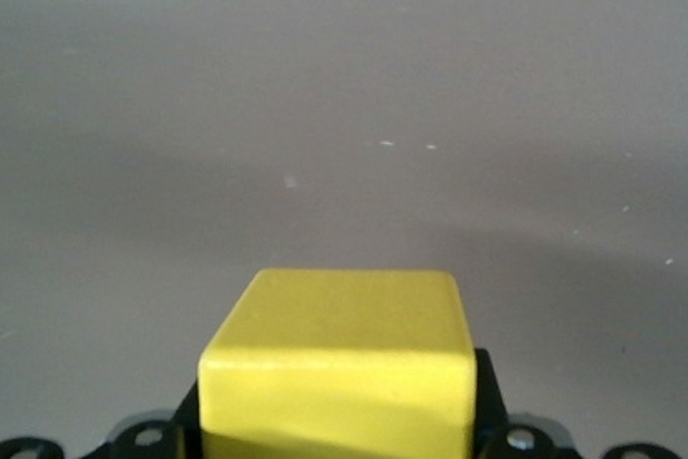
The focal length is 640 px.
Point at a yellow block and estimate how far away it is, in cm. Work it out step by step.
Pixel: (337, 375)
Endpoints: (201, 407), (473, 407)
Size in pixels = 473 - 201 = 272 px
Physical size: about 5.0 cm
Depth = focal length * physical size / size in pixels = 640 * 5.0 / 272 = 11.8 cm
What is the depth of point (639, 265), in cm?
31.6
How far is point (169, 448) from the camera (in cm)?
11.4
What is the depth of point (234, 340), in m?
0.120
